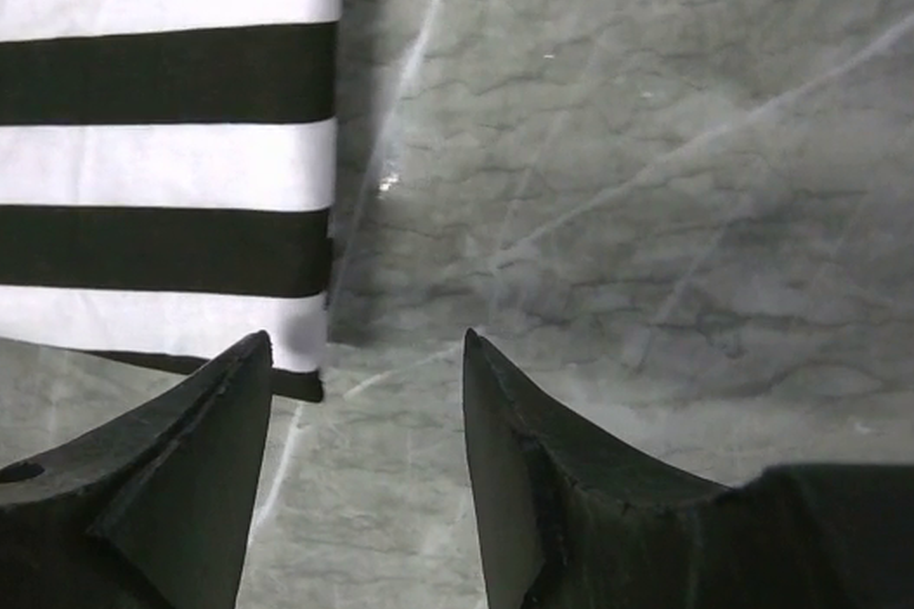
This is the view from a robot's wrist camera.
| distance from camera to the striped fabric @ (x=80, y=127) | 6.3 inches |
| the striped fabric side relative to gripper (left/right) | Left |
